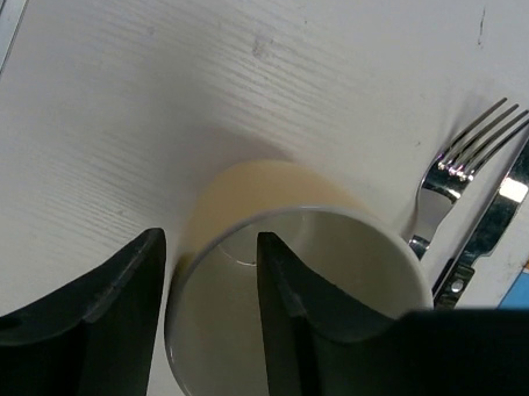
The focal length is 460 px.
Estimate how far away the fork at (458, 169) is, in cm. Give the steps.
Physical size ≈ 7.4 cm
Endpoints: (416, 222), (511, 105)
Apparent size = √((511 - 416)² + (222 - 105)²) = 151 px
Depth = focal length × physical size / apparent size = 460 × 7.4 / 151 = 22.5 cm
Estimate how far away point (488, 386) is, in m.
0.031
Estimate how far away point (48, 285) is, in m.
0.232
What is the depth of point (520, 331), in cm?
3.3
